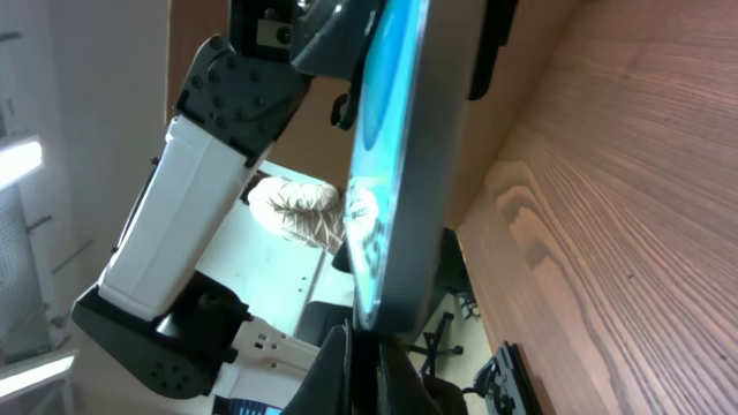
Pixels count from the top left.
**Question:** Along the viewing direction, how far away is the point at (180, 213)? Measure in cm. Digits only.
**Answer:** 27.0

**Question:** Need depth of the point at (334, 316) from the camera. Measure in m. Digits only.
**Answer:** 2.636

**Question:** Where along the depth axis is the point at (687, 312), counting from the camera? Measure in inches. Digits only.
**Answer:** 12.1

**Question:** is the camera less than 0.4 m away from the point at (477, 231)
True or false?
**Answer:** false

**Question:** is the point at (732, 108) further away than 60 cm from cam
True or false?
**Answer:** false

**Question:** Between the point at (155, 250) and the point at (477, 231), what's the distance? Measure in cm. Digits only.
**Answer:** 63.4

